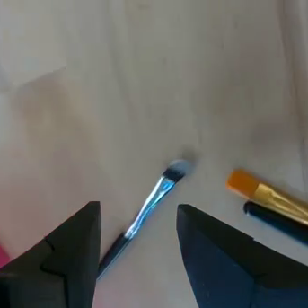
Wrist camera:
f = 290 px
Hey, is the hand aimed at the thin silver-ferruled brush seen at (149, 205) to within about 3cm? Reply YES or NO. YES
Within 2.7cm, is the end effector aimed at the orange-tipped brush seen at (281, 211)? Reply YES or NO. NO
